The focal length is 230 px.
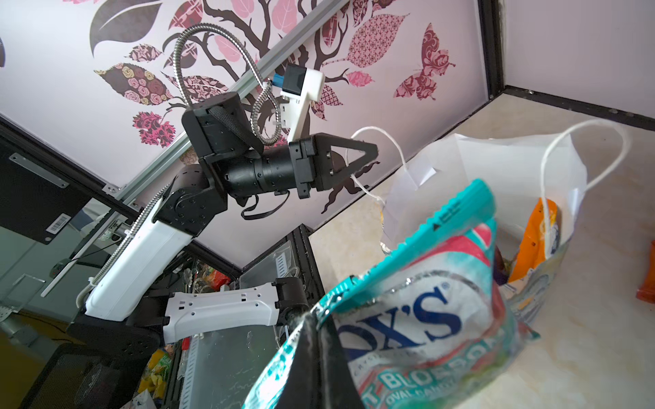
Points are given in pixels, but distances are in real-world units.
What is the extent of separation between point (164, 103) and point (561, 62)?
917mm

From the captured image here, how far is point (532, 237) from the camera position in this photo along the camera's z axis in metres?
0.301

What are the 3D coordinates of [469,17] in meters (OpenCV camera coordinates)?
(0.394, -0.427, 0.593)

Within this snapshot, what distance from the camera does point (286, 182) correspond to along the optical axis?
0.301 meters

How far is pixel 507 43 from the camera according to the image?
614 millimetres

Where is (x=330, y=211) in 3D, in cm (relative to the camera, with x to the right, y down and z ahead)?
(4.5, 5.7, 81.5)

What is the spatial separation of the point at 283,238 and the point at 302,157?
23.48 inches

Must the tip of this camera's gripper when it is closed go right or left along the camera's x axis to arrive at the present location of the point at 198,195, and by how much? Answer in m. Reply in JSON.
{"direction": "left", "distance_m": 0.146}

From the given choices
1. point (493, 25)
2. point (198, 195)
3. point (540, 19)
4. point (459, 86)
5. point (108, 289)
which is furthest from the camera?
point (459, 86)

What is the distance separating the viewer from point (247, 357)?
60.7 centimetres

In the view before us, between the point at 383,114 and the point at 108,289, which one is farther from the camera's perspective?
the point at 383,114

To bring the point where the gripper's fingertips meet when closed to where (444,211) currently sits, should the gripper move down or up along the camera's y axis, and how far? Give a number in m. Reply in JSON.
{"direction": "up", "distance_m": 0.045}

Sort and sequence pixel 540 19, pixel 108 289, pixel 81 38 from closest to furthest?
1. pixel 108 289
2. pixel 81 38
3. pixel 540 19

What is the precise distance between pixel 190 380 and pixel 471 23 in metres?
1.209

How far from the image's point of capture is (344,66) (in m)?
0.582

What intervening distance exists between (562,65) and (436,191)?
0.488 metres

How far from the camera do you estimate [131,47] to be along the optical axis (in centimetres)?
46.2

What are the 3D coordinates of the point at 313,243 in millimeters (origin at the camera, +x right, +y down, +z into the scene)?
(-15, 146, 727)

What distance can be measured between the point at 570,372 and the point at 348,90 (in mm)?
631

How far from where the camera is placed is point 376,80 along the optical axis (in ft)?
2.037

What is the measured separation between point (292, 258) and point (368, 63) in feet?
1.875

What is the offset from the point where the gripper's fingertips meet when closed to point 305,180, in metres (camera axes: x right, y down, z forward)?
(-0.014, -0.066, 0.179)

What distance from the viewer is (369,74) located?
1.992ft

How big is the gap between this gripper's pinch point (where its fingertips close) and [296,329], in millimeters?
9

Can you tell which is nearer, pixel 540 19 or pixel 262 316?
pixel 262 316

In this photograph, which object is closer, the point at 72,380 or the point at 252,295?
the point at 252,295

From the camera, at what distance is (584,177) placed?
21.2cm
